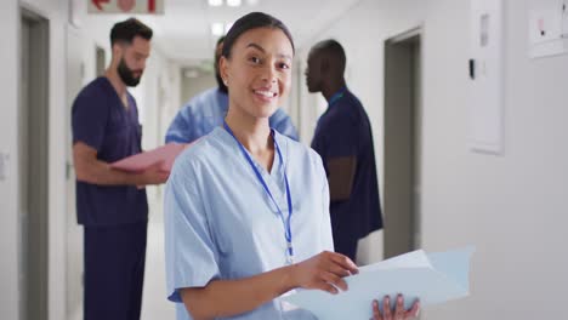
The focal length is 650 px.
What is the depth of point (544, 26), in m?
2.15
